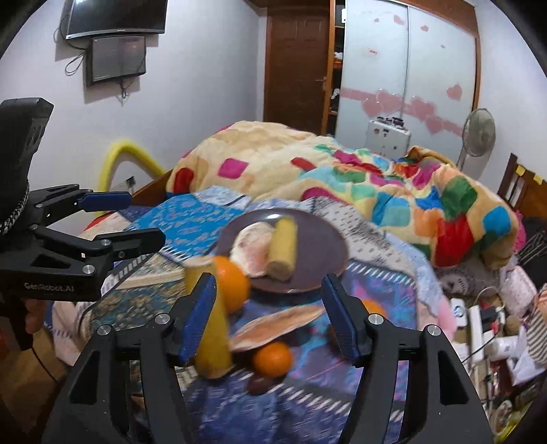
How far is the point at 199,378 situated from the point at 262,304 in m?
0.117

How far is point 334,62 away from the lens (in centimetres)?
149.8

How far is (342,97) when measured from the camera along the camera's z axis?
5.423 ft

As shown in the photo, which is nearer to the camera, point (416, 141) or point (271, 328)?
point (271, 328)

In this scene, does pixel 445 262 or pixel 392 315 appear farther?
pixel 445 262

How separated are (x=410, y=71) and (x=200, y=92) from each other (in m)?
1.936

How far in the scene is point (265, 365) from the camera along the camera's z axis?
0.158m

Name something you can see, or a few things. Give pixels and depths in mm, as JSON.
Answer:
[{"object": "pomelo wedge", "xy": [251, 251], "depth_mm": 283}, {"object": "dark plum", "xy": [258, 384], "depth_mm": 153}, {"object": "dark purple plate", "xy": [325, 253], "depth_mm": 307}]

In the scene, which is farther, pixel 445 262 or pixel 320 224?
pixel 445 262

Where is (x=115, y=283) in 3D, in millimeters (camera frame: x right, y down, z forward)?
(-224, 84, 244)

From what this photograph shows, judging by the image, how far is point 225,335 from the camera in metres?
0.165

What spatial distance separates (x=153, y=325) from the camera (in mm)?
67

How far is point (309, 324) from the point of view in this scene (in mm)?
223

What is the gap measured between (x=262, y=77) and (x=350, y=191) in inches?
100.25

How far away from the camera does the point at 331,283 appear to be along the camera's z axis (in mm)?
105

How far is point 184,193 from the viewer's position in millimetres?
744

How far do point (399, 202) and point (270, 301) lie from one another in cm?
51.0

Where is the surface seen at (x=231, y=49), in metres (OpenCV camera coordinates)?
(-0.379, -1.876, 1.628)
